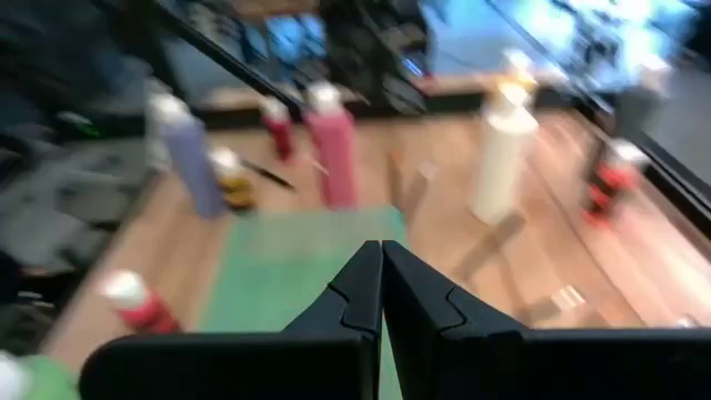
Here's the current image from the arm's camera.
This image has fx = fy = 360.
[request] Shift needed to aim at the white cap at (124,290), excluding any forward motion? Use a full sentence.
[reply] To face the white cap at (124,290) head-on, the hand should translate 20 centimetres left and 12 centimetres down.
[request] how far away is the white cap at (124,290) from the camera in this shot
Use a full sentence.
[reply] The white cap at (124,290) has a depth from the camera of 29 centimetres.
